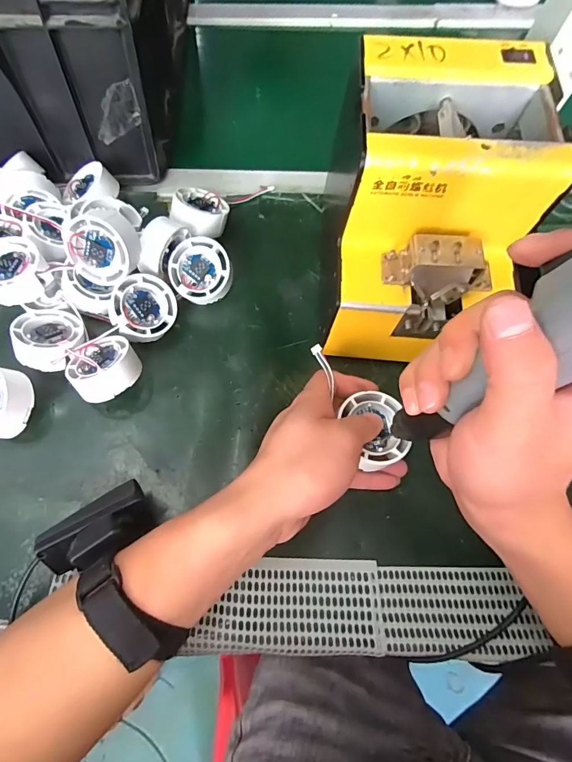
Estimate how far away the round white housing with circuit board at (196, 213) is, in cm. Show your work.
Opposite edges: (169, 213), (229, 213)
Actual size ≈ 5.8 cm
Size in the image = 229 − 169 = 60 px
Focal length ≈ 390 px
Depth = focal length × actual size / size in the image = 390 × 5.8 / 60 = 37.7 cm
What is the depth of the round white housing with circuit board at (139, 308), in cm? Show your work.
Opposite edges: (143, 273), (143, 343)
Actual size ≈ 6.0 cm
Size in the image = 343 − 273 = 70 px
Depth = focal length × actual size / size in the image = 390 × 6.0 / 70 = 33.4 cm
